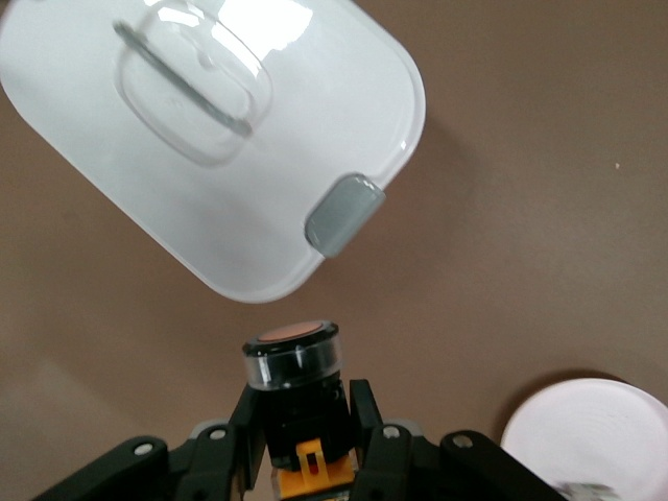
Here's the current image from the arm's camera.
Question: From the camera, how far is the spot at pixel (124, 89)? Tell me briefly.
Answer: Estimated at 0.318 m.

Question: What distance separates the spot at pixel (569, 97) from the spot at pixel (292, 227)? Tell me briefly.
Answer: Around 0.316 m.

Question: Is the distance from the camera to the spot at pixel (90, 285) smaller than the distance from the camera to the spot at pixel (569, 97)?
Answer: No.

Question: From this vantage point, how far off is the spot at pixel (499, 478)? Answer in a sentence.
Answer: That's 0.094 m.

